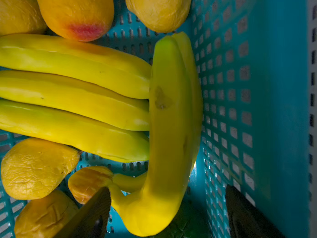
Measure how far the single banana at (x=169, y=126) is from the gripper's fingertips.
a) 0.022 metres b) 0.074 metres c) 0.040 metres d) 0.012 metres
c) 0.040 metres
